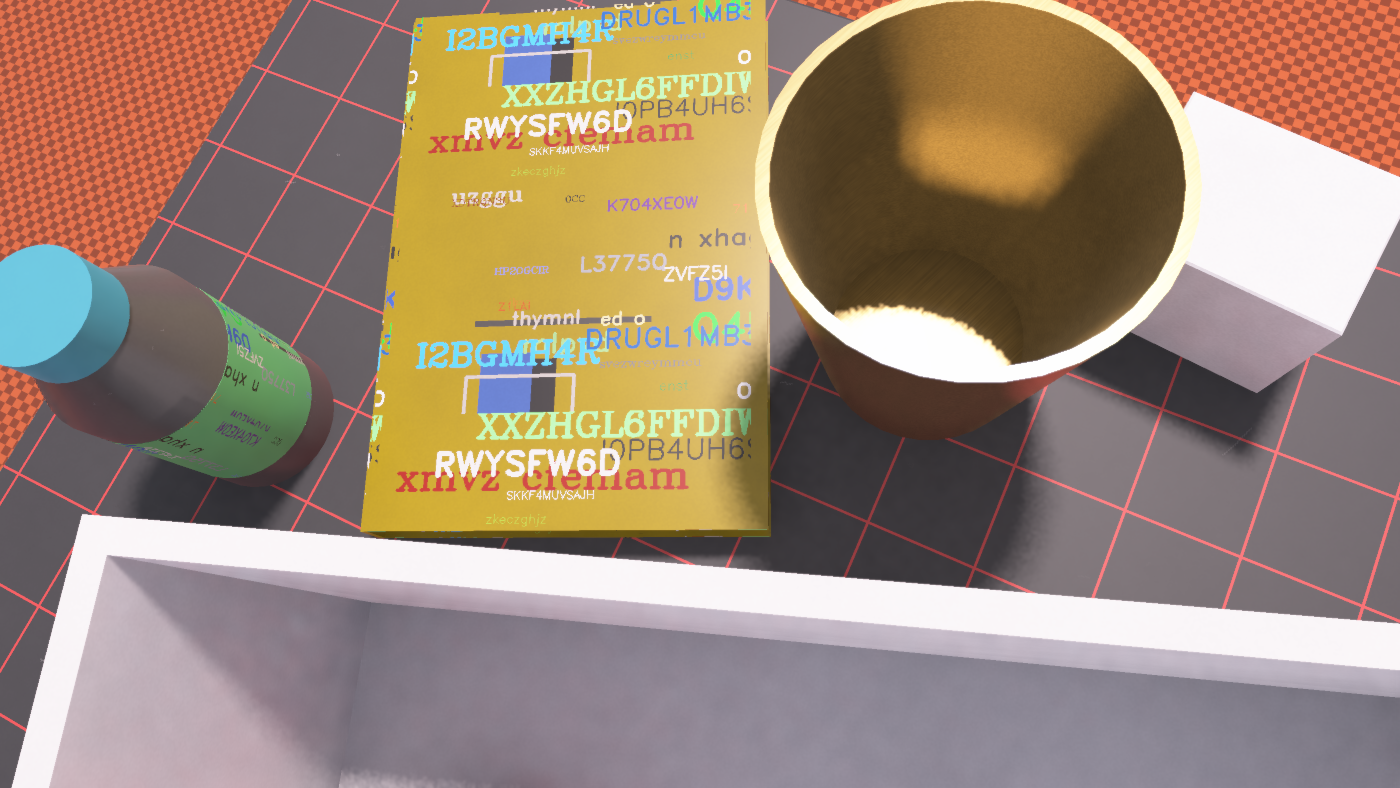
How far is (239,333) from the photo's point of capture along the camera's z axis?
0.28m

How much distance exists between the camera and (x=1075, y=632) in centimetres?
16.8

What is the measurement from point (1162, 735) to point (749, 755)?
11.0 cm

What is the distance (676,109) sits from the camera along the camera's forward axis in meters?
0.32

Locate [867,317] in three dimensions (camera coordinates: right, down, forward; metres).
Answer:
(0.051, -0.023, 0.309)

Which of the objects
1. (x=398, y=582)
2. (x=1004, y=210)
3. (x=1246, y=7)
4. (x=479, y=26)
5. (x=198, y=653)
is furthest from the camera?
(x=1246, y=7)

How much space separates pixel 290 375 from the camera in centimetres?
30.1

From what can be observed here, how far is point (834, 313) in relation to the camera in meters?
0.31

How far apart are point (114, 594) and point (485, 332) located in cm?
13.8

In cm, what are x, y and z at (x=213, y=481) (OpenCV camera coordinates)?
(-15.6, 2.8, 32.5)

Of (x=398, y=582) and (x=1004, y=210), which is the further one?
(x=1004, y=210)

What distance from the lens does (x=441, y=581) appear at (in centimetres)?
18.3

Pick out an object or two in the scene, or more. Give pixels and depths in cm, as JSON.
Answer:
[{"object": "cup", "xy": [972, 204], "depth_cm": 28.6}, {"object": "block", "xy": [1271, 248], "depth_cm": 25.1}]

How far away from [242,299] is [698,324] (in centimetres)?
15.9

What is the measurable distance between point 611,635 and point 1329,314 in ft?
0.67

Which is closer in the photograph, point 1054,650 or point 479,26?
point 1054,650

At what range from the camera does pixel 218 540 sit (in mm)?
191

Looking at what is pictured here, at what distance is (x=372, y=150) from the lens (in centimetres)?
35.2
